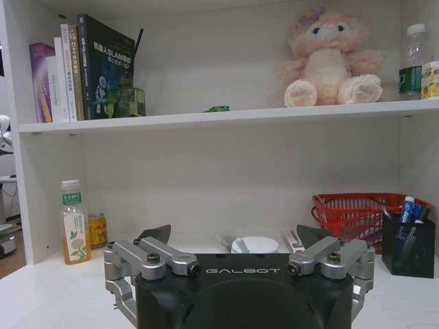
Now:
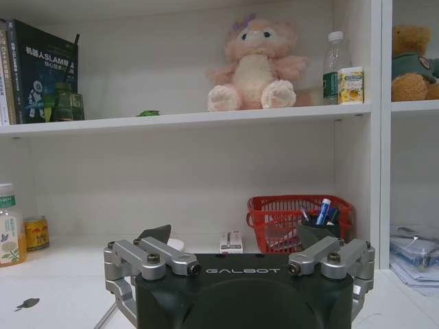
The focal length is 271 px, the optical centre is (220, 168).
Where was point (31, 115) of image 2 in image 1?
[98, 111]
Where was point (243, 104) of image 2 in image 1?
[318, 99]
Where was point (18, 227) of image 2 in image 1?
[85, 225]
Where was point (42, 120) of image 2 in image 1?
[105, 116]
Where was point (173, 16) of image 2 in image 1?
[233, 10]
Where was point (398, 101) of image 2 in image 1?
out of view
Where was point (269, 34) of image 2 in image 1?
[342, 28]
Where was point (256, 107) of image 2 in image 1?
[331, 103]
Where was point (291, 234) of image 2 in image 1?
[367, 232]
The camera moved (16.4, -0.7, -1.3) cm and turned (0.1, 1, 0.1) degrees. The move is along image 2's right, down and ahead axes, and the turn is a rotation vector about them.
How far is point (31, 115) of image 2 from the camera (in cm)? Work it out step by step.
Same point in image 1: (98, 111)
Lens distortion: small
Corrected for the turn = (98, 111) rotated by (-0.1, -1, -0.1) degrees = (92, 111)
Parallax in x = 92 - 31 = 61 px
Pixels from centre = 92 - 220 = -128 px
Depth = (focal length * move right - pixels from centre * move ahead) / parallax = (271 * 16.4 - (-128) * (-1.3)) / 61 = (4444.4 - 166.4) / 61 = 4278 / 61 = 70.1 cm
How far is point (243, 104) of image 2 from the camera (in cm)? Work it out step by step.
Same point in image 1: (318, 99)
Lens distortion: small
Corrected for the turn = (318, 99) rotated by (-0.1, -1, -0.1) degrees = (313, 100)
Parallax in x = 313 - 243 = 70 px
Pixels from centre = 313 - 220 = 93 px
Depth = (focal length * move right - pixels from centre * move ahead) / parallax = (271 * 16.4 - 93 * (-1.3)) / 70 = (4444.4 - (-120.9)) / 70 = 4565.3 / 70 = 65.2 cm
